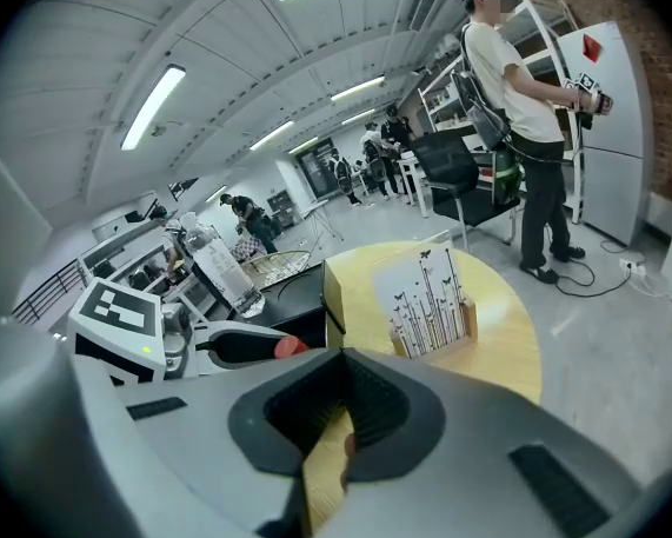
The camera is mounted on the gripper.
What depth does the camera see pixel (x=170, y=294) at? 4.03 m.
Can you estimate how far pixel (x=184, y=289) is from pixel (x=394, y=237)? 5.98 m.
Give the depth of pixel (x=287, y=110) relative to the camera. 6.55 m.
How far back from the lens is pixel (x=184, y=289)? 4.16 m.
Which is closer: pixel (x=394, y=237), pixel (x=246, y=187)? Pixel (x=394, y=237).
